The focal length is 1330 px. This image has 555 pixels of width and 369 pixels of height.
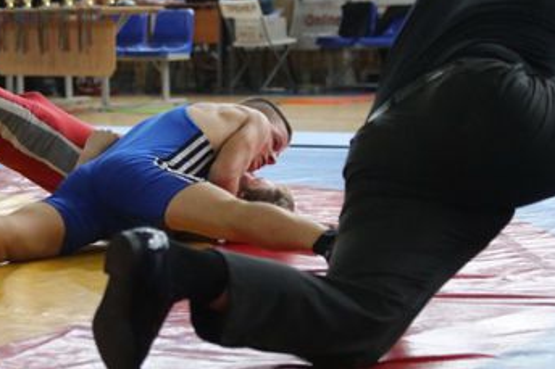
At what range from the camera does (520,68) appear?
7.46 ft

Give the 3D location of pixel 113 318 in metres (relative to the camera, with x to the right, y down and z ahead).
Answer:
(-0.24, 0.20, 1.98)

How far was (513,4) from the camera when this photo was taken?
2.34 metres

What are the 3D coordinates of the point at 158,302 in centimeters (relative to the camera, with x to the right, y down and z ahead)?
(-17, 17, 196)

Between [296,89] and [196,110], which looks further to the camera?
[296,89]

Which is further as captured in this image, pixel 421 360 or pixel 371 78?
pixel 371 78

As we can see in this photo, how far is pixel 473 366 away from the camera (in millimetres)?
2255

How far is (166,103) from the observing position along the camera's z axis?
11.5m

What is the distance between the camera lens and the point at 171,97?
13058 millimetres

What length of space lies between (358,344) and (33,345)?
0.65m

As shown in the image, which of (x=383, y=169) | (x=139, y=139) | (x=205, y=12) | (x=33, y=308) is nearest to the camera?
(x=383, y=169)

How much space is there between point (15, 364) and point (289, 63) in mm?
11951

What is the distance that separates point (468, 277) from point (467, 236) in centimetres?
83

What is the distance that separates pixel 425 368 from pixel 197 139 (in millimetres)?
1361

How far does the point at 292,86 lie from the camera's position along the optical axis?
548 inches

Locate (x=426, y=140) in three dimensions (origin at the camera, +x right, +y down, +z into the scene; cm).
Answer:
(25, -7, 224)

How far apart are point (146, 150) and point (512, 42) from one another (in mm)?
1274

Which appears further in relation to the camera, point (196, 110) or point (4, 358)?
point (196, 110)

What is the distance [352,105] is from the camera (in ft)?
36.0

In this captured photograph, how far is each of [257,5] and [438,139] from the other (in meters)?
10.6

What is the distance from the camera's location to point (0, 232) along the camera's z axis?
10.7 feet

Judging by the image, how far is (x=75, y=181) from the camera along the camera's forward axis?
134 inches

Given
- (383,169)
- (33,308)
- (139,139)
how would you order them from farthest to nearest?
(139,139), (33,308), (383,169)
